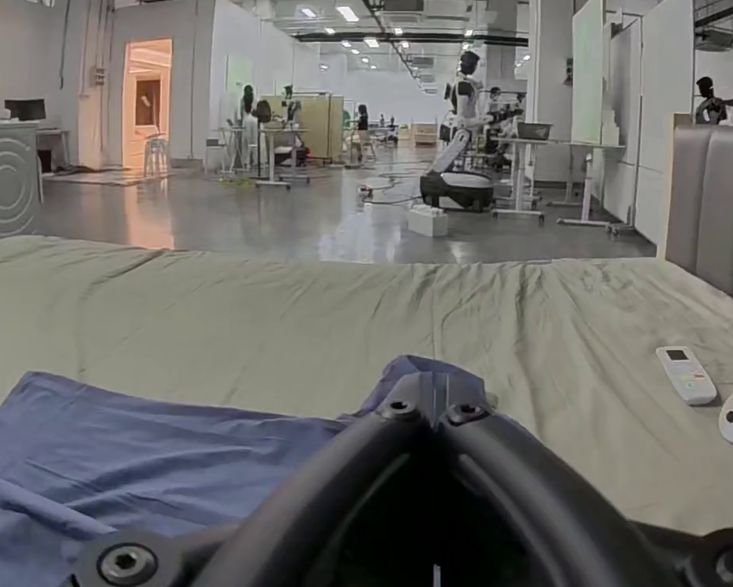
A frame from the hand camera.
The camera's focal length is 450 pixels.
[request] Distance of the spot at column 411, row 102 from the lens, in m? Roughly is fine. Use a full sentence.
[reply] The z-distance from the camera to the spot at column 411, row 102 is 6.81 metres.
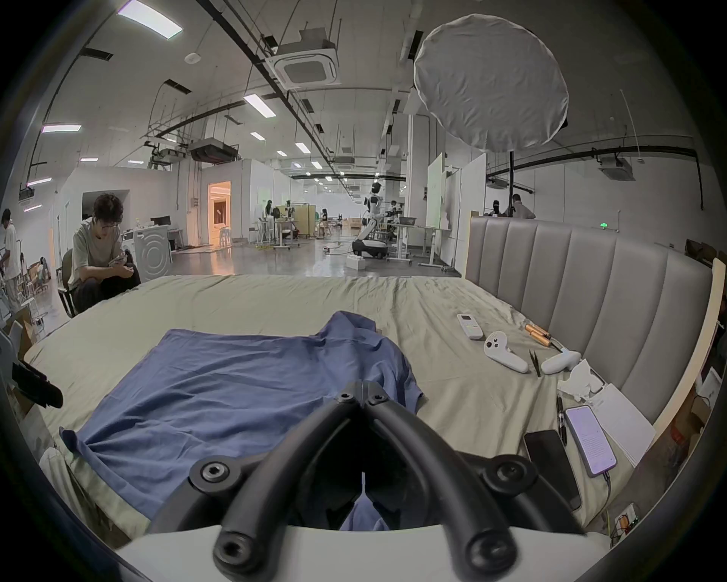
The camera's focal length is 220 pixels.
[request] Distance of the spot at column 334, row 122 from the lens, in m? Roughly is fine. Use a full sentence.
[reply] The z-distance from the camera to the spot at column 334, row 122 is 5.90 metres.
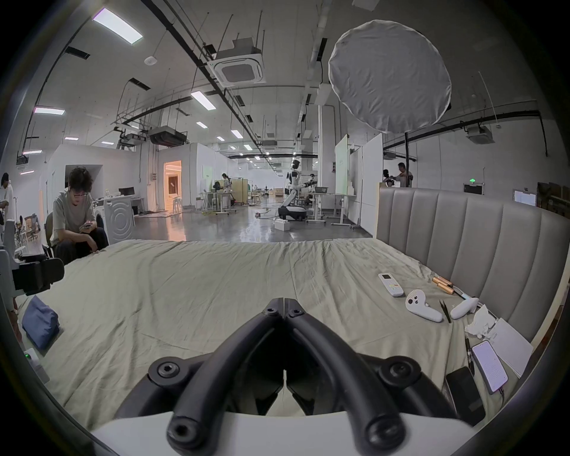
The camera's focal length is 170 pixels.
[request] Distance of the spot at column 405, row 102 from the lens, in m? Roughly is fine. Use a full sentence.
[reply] The z-distance from the camera to the spot at column 405, row 102 is 0.69 metres.
